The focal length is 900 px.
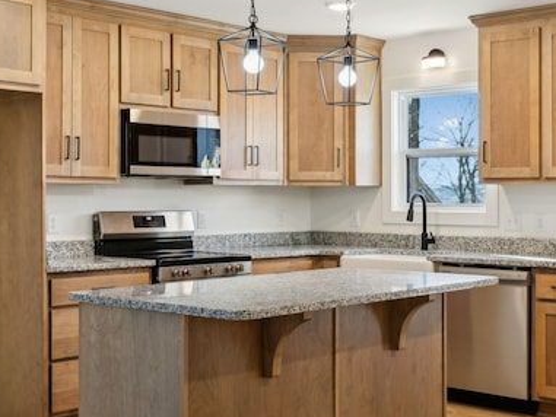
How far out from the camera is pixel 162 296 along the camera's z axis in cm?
311

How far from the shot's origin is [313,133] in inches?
245

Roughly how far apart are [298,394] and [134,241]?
7.89ft

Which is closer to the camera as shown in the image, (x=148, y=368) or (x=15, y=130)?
(x=148, y=368)

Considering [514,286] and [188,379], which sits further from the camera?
[514,286]

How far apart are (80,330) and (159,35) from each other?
2.52 m

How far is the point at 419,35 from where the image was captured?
6.14 m

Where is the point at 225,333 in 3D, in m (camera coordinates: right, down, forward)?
(-0.18, 0.43, 3.11)

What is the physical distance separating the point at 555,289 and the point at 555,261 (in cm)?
15

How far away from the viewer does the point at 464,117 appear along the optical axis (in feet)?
19.8

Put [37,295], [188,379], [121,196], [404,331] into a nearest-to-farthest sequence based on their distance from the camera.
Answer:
[188,379] < [404,331] < [37,295] < [121,196]

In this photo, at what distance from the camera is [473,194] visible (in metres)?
6.01

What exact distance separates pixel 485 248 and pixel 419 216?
0.60 metres

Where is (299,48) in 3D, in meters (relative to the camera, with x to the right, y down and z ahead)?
(0.15, -1.10, 6.19)

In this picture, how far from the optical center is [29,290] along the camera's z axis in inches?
182

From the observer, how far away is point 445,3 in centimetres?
516

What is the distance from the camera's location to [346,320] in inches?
142

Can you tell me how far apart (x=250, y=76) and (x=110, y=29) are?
107 cm

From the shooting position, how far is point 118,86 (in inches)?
205

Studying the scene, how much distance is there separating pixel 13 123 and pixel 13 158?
0.61 ft

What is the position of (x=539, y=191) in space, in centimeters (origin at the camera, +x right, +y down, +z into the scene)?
(162, -10, 555)

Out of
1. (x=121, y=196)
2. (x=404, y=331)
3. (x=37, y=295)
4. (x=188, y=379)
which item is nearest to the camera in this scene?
(x=188, y=379)

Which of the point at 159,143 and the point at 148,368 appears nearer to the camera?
the point at 148,368
